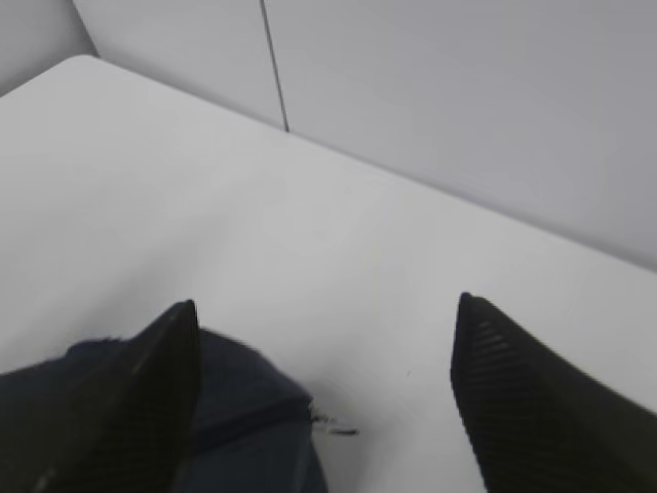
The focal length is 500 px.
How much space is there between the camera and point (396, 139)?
20.11 inches

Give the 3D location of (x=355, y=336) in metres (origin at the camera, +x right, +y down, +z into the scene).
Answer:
(0.020, 0.087, 0.405)

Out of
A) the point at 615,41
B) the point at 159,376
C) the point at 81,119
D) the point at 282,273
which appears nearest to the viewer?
the point at 159,376

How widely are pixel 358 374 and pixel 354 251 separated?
0.401 feet

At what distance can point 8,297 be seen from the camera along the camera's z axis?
0.477 meters

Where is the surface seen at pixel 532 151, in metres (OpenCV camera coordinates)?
(0.171, -0.065, 0.429)

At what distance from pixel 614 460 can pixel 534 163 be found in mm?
410

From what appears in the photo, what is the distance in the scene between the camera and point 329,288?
44.2 centimetres

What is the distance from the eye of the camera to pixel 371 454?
0.344 meters

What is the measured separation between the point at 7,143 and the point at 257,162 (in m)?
0.341

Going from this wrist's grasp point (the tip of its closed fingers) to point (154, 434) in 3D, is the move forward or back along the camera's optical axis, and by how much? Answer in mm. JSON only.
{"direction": "back", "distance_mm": 29}

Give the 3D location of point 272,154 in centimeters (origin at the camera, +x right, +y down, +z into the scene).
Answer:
(-6.7, -8.4, 57.6)

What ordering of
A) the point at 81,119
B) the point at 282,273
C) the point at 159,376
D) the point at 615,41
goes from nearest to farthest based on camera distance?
the point at 159,376 < the point at 615,41 < the point at 282,273 < the point at 81,119

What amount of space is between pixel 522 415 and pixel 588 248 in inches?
16.19

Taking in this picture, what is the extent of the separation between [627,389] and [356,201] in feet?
0.907

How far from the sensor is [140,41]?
0.670 meters

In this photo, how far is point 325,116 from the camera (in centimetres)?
54.8

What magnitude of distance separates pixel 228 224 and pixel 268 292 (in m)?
0.099

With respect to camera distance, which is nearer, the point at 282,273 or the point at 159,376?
the point at 159,376

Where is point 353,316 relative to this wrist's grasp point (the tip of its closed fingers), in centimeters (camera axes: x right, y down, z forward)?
(2.0, 4.9, 29.7)

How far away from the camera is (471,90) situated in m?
0.421

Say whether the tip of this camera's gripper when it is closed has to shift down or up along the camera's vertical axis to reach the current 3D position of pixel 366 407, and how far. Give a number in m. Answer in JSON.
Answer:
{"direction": "down", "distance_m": 0.104}

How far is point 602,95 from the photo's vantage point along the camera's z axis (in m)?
0.363

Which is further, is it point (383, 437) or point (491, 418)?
point (383, 437)

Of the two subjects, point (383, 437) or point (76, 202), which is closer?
point (383, 437)

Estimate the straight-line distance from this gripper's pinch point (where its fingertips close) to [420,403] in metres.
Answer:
0.269

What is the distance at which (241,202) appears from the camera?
0.529 metres
